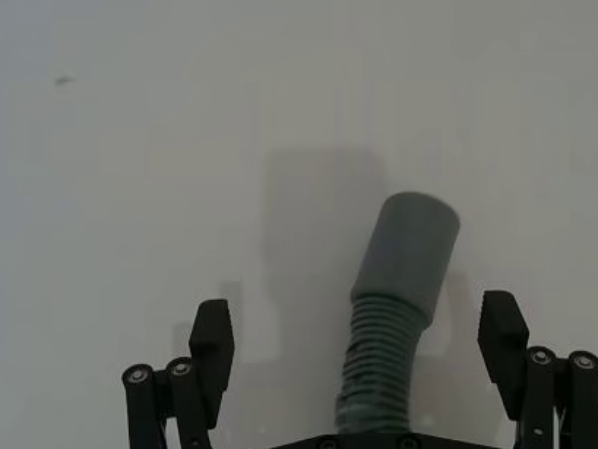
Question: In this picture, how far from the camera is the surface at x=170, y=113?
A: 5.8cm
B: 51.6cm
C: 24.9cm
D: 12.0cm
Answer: C

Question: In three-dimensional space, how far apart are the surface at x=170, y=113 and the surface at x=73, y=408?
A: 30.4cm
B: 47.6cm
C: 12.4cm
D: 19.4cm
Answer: C

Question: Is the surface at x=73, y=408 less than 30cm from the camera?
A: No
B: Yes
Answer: B

